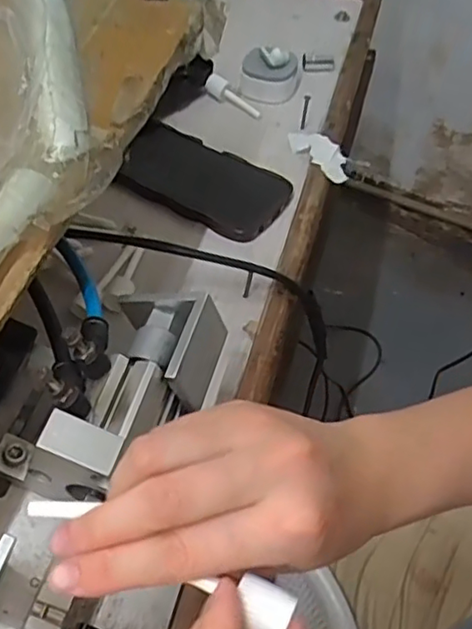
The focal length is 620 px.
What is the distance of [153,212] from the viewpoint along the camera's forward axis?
1.758 ft

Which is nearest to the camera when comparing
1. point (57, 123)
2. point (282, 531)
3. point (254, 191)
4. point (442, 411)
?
point (282, 531)

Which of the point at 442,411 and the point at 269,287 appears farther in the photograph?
the point at 269,287

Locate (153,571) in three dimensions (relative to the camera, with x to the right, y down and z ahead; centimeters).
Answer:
(-2.8, 8.6, 19.9)

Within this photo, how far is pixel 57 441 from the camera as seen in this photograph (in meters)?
0.270

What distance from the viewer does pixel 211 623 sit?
0.185 m

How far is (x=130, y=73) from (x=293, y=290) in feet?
0.625

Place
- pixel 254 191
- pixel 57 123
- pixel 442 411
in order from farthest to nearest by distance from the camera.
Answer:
1. pixel 254 191
2. pixel 57 123
3. pixel 442 411

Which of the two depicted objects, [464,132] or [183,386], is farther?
[464,132]

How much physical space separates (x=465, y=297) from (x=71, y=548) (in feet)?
4.725

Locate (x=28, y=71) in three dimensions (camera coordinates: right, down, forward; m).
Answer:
(-0.119, -0.139, 0.358)

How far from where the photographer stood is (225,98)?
644mm

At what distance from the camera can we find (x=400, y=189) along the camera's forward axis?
1.617 m

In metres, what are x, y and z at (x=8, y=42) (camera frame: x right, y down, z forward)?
(-0.137, -0.163, 0.377)

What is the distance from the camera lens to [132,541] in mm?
202

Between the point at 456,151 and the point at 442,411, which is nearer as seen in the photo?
the point at 442,411

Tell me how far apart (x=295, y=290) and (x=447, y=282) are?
45.98 inches

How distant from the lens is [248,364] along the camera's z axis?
16.90 inches

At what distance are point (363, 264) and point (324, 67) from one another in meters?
1.046

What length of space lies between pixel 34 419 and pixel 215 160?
0.317 meters

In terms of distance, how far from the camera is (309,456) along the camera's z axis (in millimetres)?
214

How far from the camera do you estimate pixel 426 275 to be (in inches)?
61.20

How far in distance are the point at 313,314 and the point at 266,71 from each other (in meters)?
0.290
